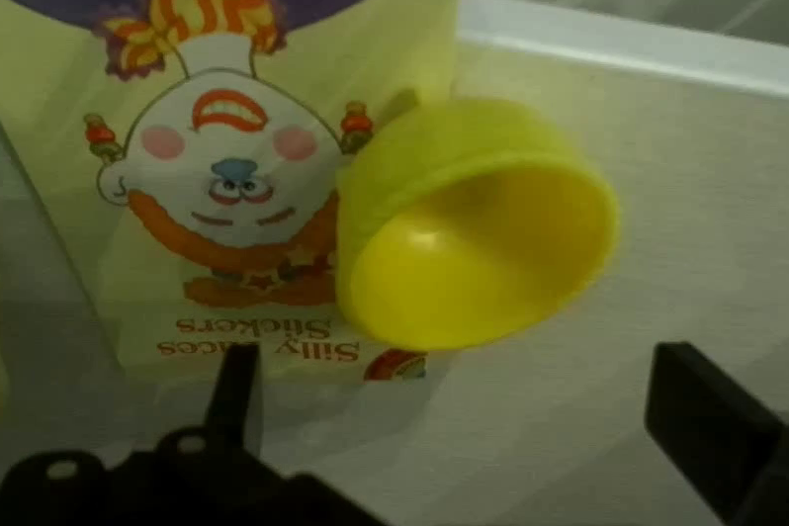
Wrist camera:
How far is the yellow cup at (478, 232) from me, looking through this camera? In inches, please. That's 7 in.
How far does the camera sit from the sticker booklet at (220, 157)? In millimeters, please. About 172 mm.
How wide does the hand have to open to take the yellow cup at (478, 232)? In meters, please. Maybe 0.06 m.
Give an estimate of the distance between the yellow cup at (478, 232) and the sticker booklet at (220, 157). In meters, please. Approximately 0.06 m.
